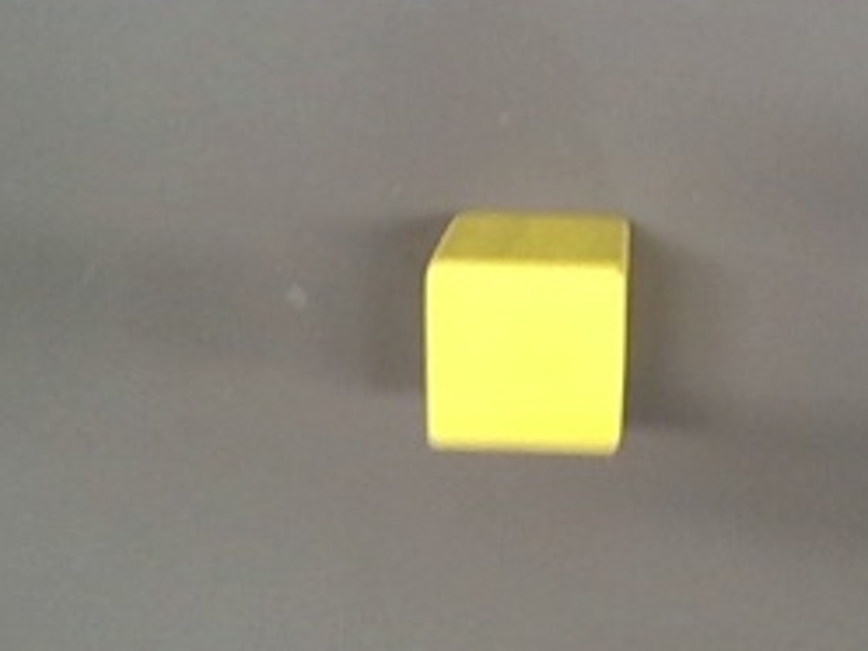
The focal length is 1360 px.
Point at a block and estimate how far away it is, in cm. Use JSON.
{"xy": [523, 330], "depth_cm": 34.0}
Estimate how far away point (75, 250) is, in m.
0.392
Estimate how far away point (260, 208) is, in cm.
38.5
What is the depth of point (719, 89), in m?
0.368
